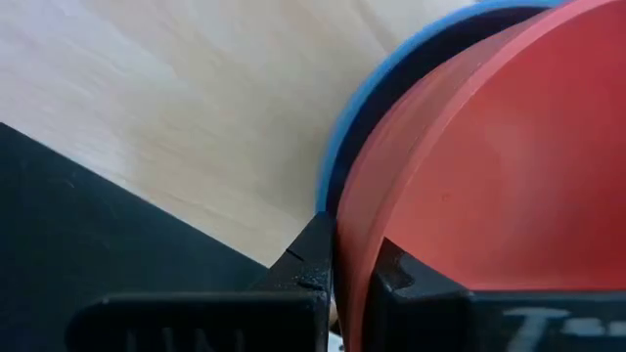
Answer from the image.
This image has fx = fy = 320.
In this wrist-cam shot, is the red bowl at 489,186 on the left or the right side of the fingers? Right
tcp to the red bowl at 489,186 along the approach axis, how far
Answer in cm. 2.7cm
